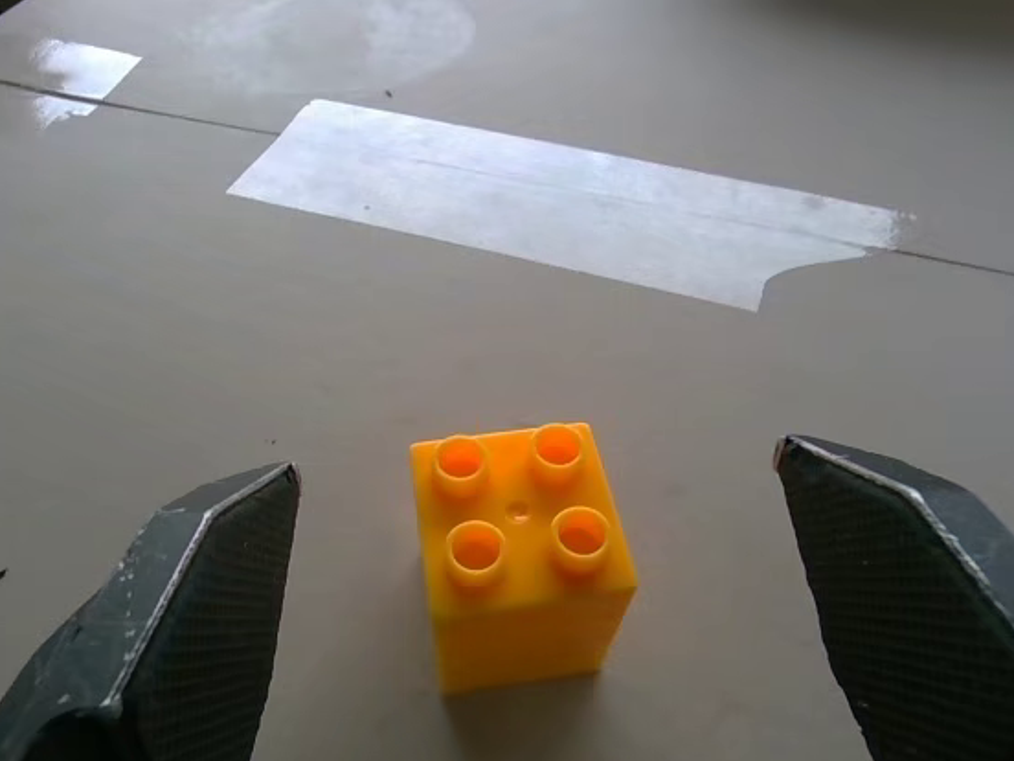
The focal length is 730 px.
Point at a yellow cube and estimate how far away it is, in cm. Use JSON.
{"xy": [526, 557], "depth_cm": 11.2}
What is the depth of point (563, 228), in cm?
22.1
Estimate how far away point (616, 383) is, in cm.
18.1
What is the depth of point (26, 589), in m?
0.15
